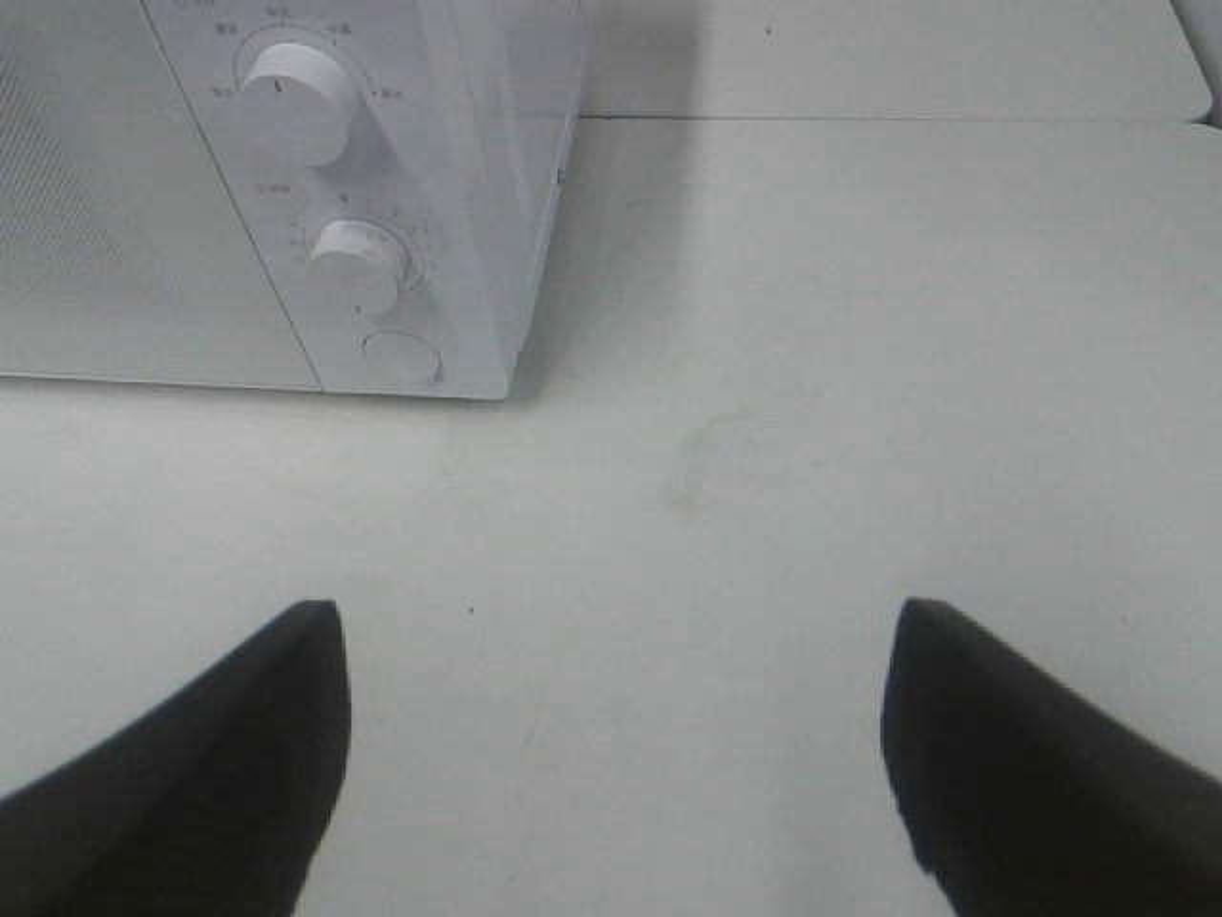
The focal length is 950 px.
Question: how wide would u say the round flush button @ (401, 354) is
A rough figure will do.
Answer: 4 centimetres

